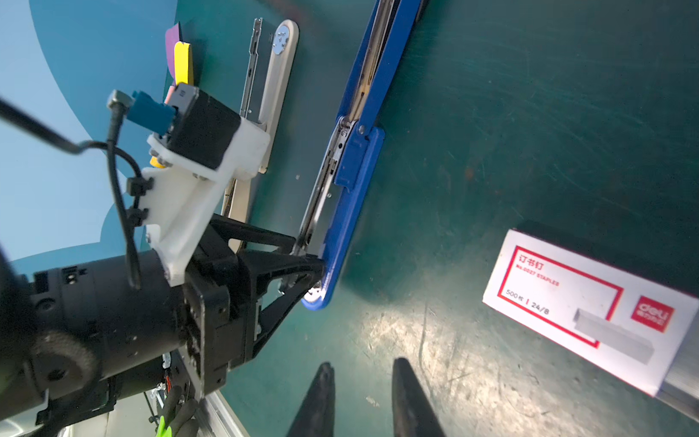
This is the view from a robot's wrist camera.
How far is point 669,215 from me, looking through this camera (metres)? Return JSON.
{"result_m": 0.114}
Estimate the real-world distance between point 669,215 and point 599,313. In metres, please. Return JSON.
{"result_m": 0.047}
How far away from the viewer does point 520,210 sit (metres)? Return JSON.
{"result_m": 0.152}
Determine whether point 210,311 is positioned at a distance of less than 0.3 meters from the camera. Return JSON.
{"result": true}
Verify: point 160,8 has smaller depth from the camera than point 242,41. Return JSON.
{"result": false}
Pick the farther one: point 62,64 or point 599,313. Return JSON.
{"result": "point 62,64"}
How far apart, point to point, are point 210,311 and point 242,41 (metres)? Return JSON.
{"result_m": 0.365}
